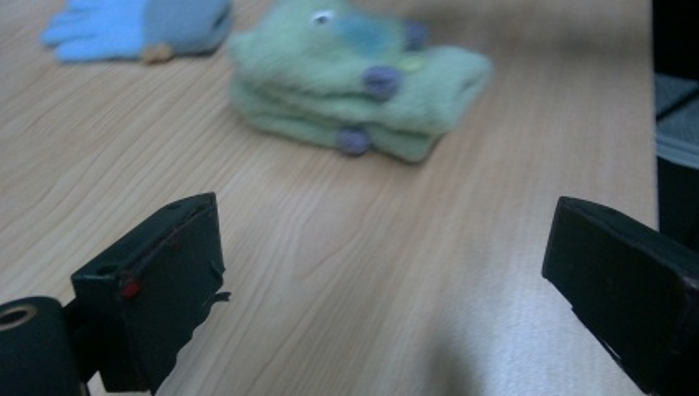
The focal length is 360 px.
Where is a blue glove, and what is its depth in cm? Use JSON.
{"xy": [136, 28], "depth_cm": 23.6}
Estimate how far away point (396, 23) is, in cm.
17.2
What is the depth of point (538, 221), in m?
0.154
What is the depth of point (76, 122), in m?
0.196
